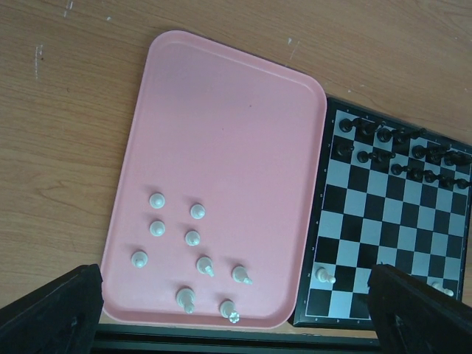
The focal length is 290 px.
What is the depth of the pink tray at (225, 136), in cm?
32.0
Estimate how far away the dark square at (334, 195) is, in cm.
36.0
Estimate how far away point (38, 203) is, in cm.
27.1
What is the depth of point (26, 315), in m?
0.061
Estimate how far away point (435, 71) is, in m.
0.444
